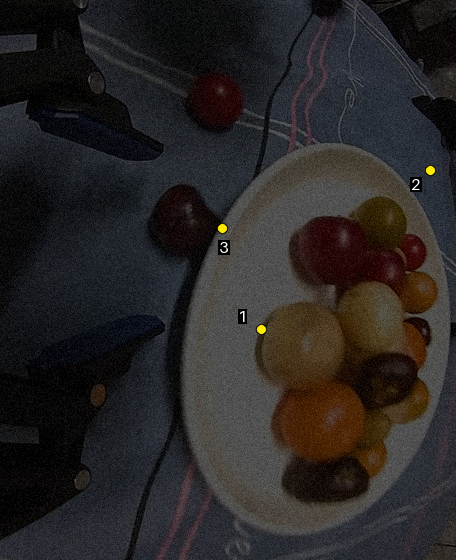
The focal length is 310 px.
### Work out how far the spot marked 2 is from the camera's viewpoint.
~31 centimeters

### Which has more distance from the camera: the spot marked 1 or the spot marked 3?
The spot marked 1

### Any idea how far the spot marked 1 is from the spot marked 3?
~6 centimeters

